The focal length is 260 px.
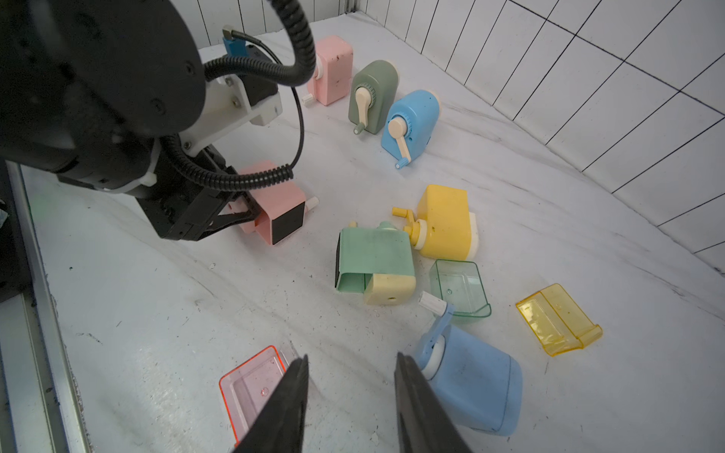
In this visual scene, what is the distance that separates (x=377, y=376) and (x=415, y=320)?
2.75 inches

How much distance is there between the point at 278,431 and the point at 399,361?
4.6 centimetres

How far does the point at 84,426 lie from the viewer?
199 mm

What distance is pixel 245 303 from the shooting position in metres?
0.268

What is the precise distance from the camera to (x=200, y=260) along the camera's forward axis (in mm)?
281

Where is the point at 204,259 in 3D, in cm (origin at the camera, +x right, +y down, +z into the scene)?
(-17.9, 3.5, 28.2)

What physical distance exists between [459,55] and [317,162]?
0.411 metres

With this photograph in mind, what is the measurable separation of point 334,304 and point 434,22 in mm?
598

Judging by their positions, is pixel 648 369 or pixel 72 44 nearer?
pixel 72 44

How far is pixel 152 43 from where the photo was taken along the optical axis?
100 mm

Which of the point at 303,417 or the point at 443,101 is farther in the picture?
the point at 443,101

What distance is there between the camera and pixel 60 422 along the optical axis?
198 mm

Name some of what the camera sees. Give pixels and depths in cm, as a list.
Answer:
- light blue sharpener (471, 382): 19.4 cm

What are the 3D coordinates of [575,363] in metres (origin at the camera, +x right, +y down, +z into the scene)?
(0.239, 0.144, 0.298)

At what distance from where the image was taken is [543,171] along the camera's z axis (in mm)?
453

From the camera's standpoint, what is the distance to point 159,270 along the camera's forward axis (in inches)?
10.57

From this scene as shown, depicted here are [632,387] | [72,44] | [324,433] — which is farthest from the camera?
[632,387]

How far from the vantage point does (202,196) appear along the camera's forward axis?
18.5 centimetres
